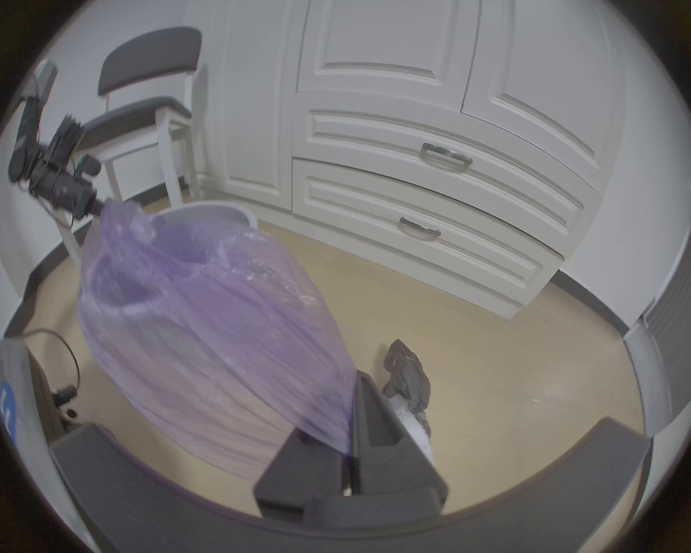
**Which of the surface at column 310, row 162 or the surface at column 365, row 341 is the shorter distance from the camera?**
the surface at column 365, row 341

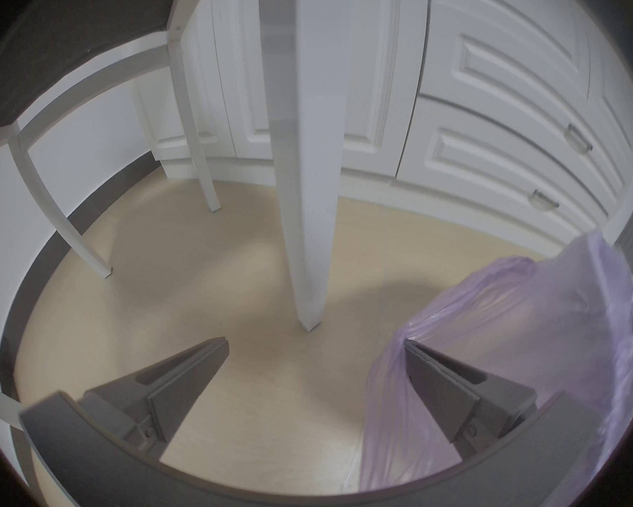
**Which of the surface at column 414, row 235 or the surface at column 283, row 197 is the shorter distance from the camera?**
the surface at column 283, row 197

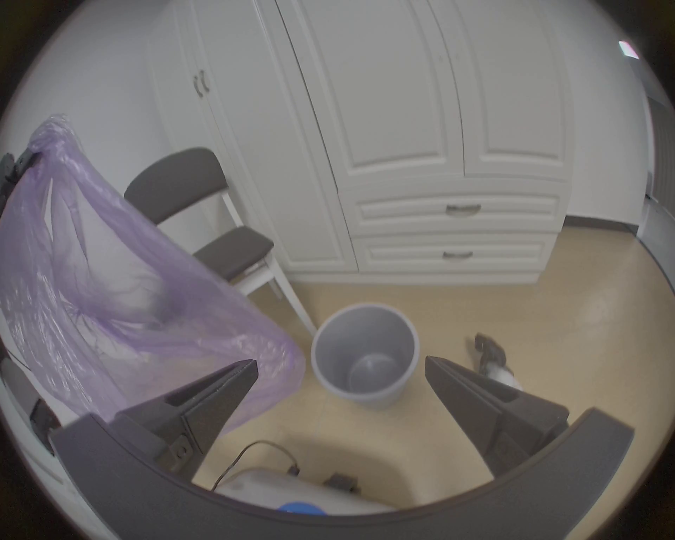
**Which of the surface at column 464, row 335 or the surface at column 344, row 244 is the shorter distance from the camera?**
the surface at column 464, row 335

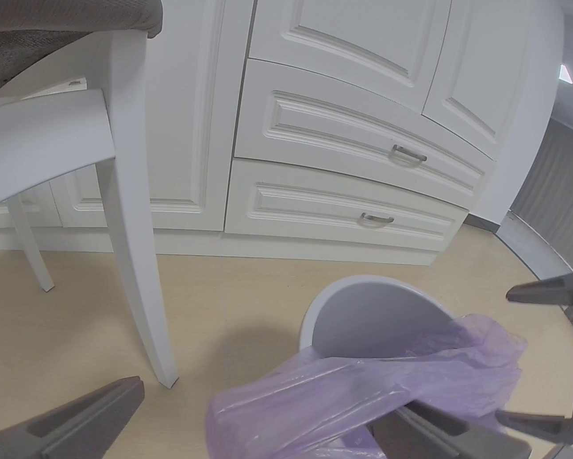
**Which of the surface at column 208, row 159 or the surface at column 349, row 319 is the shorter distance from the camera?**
the surface at column 349, row 319

